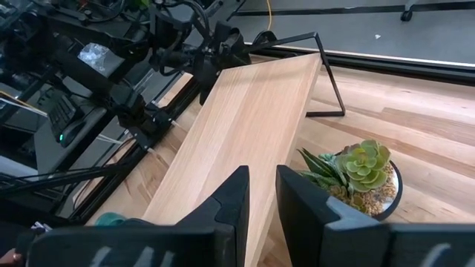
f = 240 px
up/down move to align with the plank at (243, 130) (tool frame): down: 6.0 cm
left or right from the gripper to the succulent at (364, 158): right
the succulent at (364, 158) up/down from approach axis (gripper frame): down: 7.9 cm
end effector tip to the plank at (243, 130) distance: 23.8 cm
